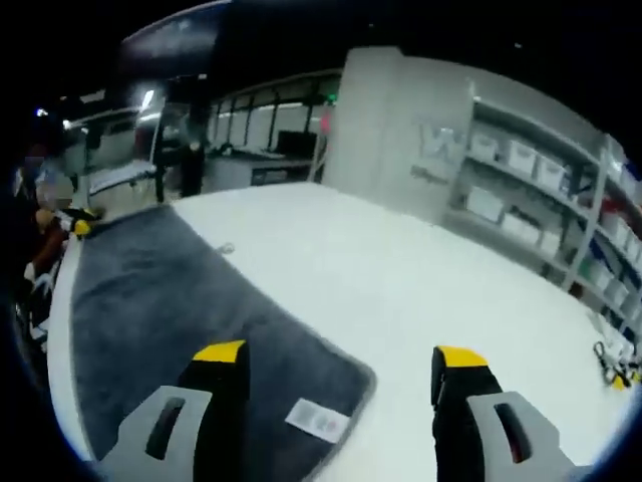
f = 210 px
Looking through the camera, the surface at column 369, row 170 is about 8 ft away.
Of the two, the surface at column 418, row 88 and the towel at pixel column 171, row 311, the farther is the surface at column 418, row 88.
Looking through the camera, the surface at column 498, row 206 is about 5 ft away.
Out of the surface at column 395, row 128 and the white label at pixel column 316, row 420, the one further from the camera is the surface at column 395, row 128.
Seen from the camera, of the surface at column 267, row 136 and the surface at column 191, row 349 the further one is the surface at column 267, row 136.
Measured point to point, the surface at column 498, row 206 and the white label at pixel column 316, row 420 are 7 ft apart.
The actual distance between the surface at column 418, row 88 and the surface at column 323, row 380 is close to 10 ft.
